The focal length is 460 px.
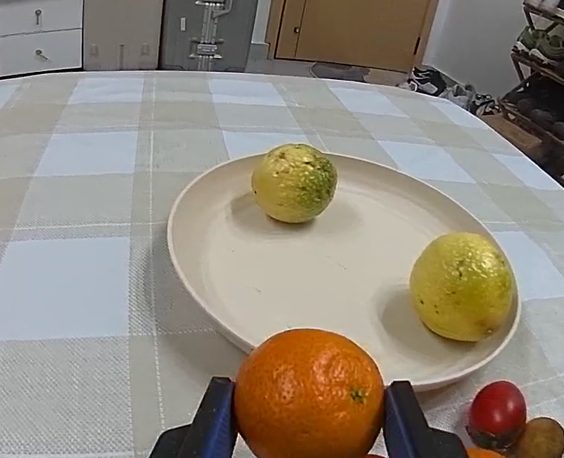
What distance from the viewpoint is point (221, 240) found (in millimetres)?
288

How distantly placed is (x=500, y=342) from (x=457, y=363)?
27 millimetres

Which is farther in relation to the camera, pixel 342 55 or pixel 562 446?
pixel 342 55

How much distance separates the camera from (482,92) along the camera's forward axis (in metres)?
2.312

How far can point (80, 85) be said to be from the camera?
49.6 cm

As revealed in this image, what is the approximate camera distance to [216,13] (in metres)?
1.462

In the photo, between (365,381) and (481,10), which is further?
(481,10)

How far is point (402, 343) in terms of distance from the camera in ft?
0.799

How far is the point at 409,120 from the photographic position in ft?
1.831

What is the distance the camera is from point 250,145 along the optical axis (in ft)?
1.365

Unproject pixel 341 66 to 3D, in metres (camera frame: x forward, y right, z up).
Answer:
(2.539, 0.334, 0.958)

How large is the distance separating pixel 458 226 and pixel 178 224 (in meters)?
0.203

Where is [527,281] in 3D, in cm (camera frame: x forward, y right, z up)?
(31.4, 18.9, -3.8)

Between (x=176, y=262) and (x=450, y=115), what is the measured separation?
20.84 inches

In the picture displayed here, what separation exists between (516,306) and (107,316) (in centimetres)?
23.4

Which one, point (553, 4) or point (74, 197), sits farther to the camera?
point (553, 4)

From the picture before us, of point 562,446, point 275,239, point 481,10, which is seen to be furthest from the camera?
point 481,10

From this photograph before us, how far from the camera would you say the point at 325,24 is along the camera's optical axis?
2.390 m

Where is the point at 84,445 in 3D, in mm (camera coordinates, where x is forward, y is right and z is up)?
(166, -86, -90)

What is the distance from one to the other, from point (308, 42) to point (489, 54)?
1.016m

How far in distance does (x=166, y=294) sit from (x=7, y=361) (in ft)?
0.316

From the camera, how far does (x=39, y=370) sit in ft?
0.625

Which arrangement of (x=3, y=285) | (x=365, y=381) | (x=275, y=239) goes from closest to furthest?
(x=365, y=381)
(x=3, y=285)
(x=275, y=239)
